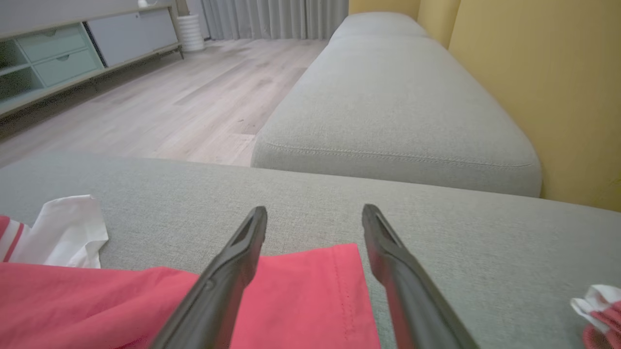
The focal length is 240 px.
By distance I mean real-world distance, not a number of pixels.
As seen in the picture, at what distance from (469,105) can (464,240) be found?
1.336 ft

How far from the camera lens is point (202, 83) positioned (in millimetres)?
1874

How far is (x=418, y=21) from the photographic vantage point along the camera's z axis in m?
1.883

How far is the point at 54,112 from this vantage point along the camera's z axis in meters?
1.589

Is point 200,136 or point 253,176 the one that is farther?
point 200,136

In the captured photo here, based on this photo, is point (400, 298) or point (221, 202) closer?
point (400, 298)

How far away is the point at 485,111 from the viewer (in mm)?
483

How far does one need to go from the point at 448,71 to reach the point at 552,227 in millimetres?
594

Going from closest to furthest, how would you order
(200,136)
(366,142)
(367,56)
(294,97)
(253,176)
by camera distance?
(253,176), (366,142), (294,97), (367,56), (200,136)

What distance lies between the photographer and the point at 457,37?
1006 mm

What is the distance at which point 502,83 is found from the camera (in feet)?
1.981

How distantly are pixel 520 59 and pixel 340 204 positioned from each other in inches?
24.69

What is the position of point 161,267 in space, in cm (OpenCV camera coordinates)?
(-11.9, 5.9, 18.7)

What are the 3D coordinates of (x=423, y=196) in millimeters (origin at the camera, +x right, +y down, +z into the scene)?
(134, 3, 283)

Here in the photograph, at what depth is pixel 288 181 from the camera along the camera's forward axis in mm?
314

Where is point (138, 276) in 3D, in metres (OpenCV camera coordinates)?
(-0.131, 0.063, 0.178)

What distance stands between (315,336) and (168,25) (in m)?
3.124

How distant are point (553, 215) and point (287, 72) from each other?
6.777 ft

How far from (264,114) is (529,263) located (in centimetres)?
134.9

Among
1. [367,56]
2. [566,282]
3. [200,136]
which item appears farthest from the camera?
[200,136]

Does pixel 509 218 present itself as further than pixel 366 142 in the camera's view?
No

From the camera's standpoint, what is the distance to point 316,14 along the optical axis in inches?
115.37

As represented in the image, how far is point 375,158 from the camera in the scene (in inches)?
16.55
